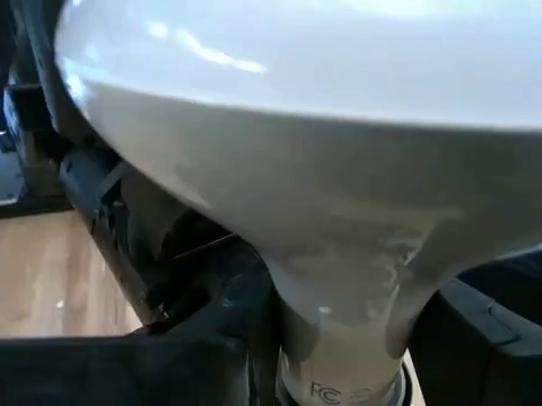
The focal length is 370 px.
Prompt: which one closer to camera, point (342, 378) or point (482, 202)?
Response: Point (482, 202).

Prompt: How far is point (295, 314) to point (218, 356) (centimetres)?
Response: 3.0 cm.

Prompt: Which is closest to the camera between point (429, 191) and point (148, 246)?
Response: Point (429, 191).

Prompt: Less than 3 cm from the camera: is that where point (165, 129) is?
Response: No.

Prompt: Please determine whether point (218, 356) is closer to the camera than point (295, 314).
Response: Yes.

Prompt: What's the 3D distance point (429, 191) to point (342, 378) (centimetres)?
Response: 5.5 cm.

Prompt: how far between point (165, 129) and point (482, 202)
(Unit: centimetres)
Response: 4.4 cm.

